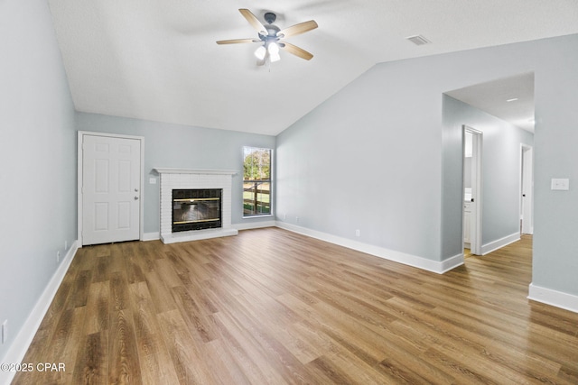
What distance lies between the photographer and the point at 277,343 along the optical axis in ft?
6.63

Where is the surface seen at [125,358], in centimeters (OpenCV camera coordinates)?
(-115, 117, 183)

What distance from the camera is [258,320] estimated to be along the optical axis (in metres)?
2.34

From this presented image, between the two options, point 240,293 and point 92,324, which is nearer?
point 92,324

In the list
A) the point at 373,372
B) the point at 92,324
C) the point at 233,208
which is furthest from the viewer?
the point at 233,208

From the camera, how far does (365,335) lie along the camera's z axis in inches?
83.5

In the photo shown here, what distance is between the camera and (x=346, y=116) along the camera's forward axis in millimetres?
4949

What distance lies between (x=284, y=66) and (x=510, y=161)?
189 inches

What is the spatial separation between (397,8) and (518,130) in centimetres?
461

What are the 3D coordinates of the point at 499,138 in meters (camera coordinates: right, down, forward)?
(3.93, -1.01, 4.84)

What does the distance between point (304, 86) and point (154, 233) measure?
14.1ft

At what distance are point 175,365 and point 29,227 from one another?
5.22 ft

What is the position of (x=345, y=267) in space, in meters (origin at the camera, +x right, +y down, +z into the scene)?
(0.83, 1.10, 3.81)

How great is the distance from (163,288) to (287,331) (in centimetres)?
166

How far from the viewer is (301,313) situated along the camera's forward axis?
8.14 feet

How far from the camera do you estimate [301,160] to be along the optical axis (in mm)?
6180

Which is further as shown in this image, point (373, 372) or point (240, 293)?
point (240, 293)

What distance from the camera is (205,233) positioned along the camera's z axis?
18.8 ft

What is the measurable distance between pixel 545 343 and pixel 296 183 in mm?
4880

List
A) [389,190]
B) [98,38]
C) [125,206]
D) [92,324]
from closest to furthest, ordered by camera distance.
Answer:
[92,324] → [98,38] → [389,190] → [125,206]

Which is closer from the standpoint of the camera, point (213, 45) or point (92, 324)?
point (92, 324)

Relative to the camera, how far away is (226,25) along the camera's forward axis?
3176 millimetres

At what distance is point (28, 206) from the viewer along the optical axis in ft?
6.63
